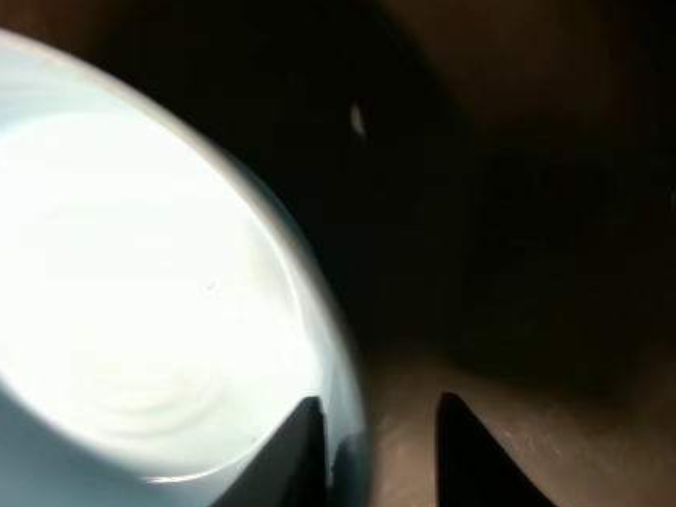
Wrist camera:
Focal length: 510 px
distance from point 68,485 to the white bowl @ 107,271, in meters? 0.059 m
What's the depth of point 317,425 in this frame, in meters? 0.083 m
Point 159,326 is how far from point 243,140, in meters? 0.049 m
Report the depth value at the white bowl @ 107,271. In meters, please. 0.126 m
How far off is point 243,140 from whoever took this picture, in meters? 0.118 m
